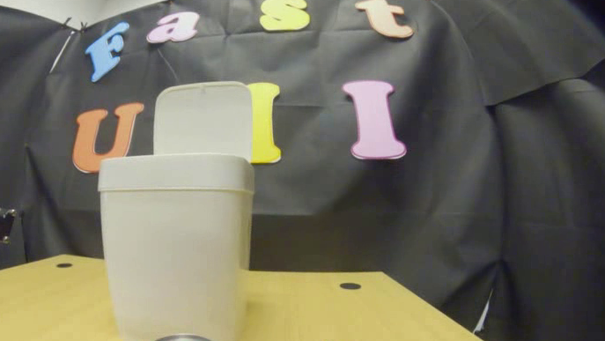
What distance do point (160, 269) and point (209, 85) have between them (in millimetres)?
388

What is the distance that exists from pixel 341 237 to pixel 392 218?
0.552 feet

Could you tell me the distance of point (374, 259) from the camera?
0.794 meters

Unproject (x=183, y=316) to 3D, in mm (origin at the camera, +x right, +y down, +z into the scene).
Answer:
(-147, 205, 285)

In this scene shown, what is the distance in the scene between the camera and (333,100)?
34.25 inches

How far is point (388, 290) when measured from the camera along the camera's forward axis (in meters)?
0.618

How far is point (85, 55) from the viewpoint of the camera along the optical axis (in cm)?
94.4

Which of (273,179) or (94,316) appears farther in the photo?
(273,179)

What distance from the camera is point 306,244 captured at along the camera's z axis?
78.8 centimetres

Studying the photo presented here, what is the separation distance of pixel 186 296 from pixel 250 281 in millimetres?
391

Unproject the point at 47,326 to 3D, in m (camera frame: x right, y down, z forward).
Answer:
(-0.415, 0.264, 0.242)

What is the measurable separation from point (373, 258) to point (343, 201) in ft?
0.716

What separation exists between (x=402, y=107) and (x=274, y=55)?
0.467 metres

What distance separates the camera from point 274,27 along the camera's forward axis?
94.8 centimetres

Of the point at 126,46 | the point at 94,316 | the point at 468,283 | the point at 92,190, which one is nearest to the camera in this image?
the point at 94,316

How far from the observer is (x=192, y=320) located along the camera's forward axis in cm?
28.7

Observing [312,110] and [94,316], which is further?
[312,110]

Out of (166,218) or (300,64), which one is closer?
(166,218)

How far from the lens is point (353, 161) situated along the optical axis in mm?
813

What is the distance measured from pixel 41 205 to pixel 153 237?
39.26 inches

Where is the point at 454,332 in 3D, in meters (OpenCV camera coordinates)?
(0.291, 0.293, 0.365)

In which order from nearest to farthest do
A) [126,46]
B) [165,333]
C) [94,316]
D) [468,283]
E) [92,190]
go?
[165,333], [94,316], [468,283], [92,190], [126,46]

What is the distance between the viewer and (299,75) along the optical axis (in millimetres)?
899
